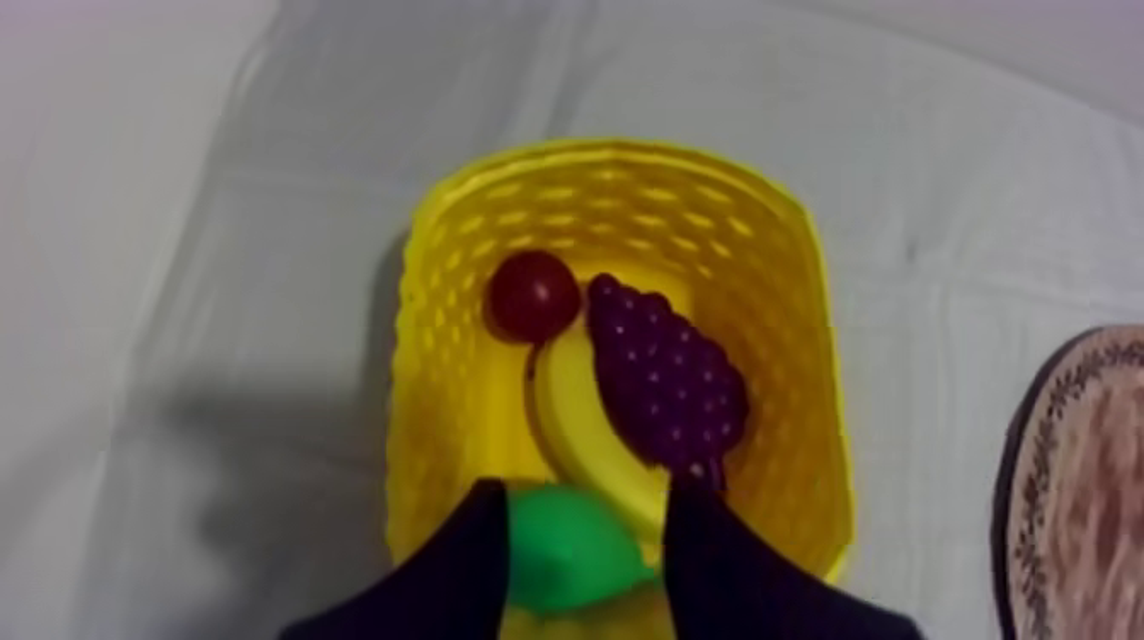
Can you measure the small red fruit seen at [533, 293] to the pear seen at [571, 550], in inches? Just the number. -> 5.5
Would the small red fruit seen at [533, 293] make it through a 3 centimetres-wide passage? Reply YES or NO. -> NO
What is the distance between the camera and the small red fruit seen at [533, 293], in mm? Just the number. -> 360
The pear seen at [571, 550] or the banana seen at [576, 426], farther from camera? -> banana
